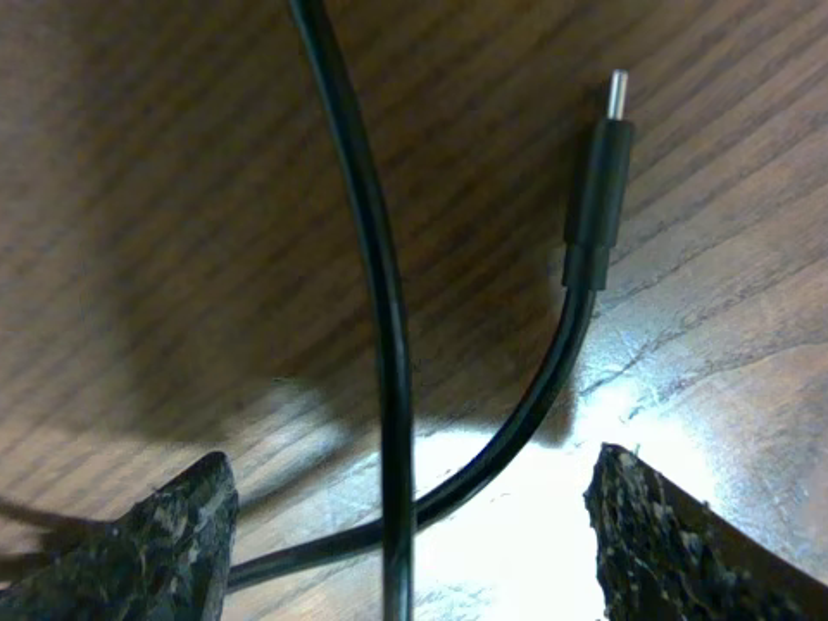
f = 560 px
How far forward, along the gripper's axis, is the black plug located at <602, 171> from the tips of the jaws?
1.6 cm.
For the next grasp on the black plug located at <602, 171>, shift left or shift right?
Right.
